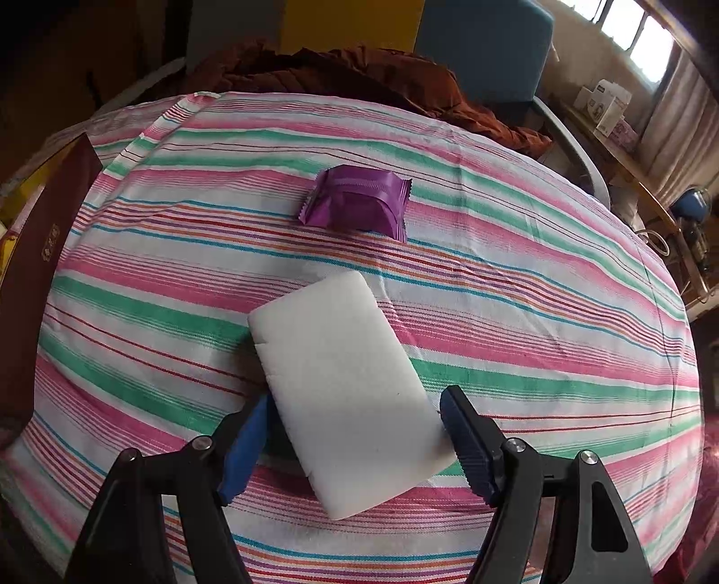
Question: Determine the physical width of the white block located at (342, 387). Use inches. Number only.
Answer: 2.3

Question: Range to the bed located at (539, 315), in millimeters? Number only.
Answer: 163

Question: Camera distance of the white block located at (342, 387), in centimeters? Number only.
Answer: 10.6

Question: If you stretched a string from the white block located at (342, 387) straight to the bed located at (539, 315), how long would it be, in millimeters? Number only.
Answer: 148

